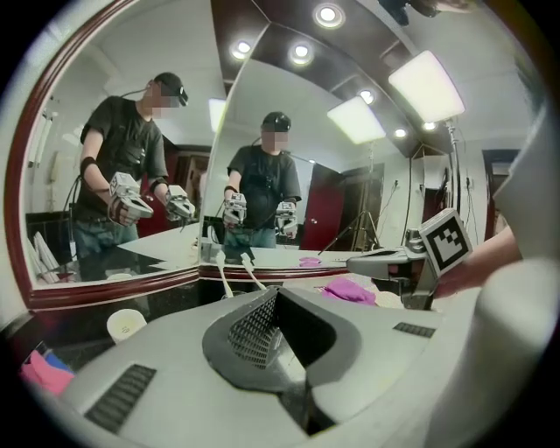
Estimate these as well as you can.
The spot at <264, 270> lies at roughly 35.0 centimeters from the camera.
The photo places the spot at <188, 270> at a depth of 26.5 centimeters.
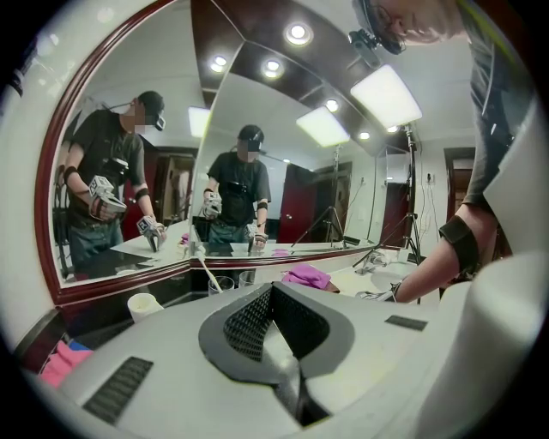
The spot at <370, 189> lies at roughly 137.6 centimeters from the camera.
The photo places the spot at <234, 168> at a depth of 99.1 centimeters.
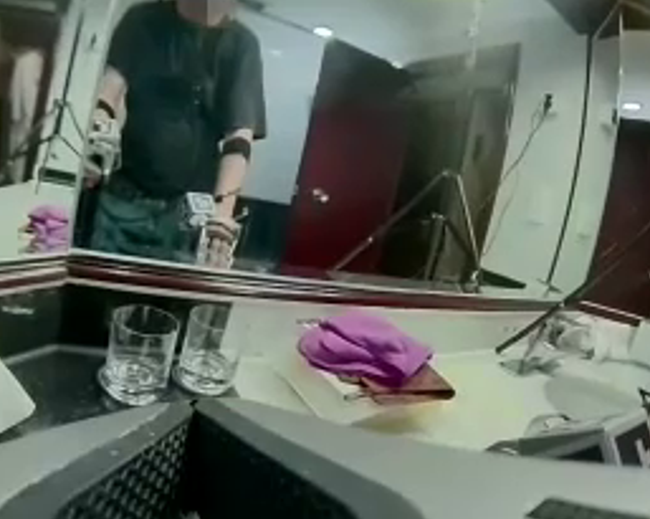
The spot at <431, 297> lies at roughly 77.9 centimeters from the camera.
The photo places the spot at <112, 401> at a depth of 36.7 centimeters.
